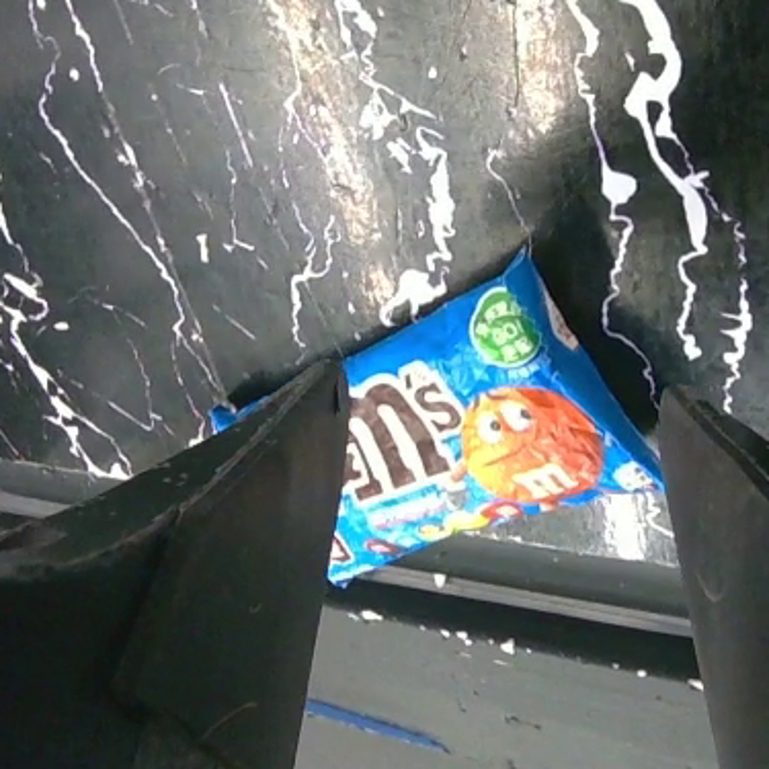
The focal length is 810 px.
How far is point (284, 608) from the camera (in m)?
0.108
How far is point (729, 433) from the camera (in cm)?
11.0
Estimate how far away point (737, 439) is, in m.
0.108
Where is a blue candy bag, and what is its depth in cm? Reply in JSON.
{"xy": [484, 419], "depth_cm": 17.1}
